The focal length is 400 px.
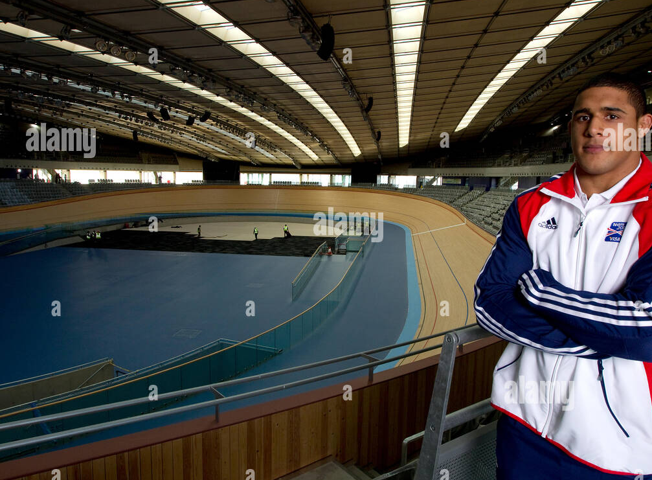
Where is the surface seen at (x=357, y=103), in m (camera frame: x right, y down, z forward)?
(1.71, -7.27, 21.48)

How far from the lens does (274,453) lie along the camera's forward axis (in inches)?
116

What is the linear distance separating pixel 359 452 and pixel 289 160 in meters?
52.5

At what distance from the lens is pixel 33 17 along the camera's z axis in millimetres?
11441

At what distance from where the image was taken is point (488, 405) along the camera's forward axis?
5.26 feet

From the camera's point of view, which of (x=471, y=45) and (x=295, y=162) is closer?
(x=471, y=45)

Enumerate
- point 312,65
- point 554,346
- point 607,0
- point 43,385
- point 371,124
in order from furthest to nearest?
1. point 371,124
2. point 312,65
3. point 607,0
4. point 43,385
5. point 554,346

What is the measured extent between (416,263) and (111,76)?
16090mm

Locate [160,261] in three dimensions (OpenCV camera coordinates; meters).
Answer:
(-8.64, 1.16, 21.43)

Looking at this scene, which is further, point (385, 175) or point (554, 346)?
point (385, 175)

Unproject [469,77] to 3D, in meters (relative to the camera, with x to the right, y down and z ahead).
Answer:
(6.22, -6.97, 17.03)

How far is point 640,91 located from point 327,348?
29.4 ft

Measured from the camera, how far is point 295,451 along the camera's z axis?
302cm

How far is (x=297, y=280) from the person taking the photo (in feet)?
47.8

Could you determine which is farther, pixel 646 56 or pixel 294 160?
pixel 294 160

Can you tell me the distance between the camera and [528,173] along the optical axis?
26207 mm

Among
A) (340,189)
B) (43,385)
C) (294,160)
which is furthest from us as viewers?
(294,160)

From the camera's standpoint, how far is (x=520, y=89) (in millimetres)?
19591

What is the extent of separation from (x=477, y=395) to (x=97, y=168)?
48281 mm

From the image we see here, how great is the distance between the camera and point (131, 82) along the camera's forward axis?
2008cm

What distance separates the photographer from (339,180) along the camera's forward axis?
59.9 meters

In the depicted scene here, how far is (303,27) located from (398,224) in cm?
2125

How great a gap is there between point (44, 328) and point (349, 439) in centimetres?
1229
